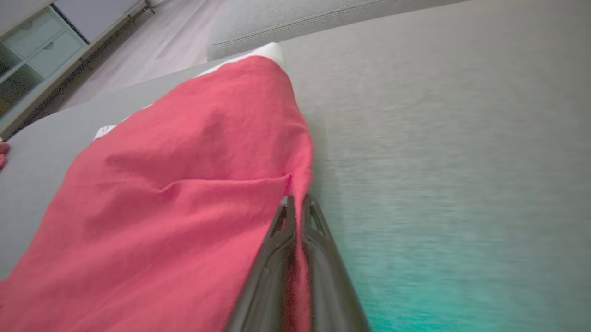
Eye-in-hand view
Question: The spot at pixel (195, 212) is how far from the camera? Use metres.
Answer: 0.107 metres

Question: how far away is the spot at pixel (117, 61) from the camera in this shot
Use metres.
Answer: 1.768 metres

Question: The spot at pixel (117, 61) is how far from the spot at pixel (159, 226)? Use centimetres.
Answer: 237.7 centimetres

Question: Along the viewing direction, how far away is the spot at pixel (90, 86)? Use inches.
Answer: 64.1 inches

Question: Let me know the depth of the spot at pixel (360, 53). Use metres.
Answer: 0.190 metres

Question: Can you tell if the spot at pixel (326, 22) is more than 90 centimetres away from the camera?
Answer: No

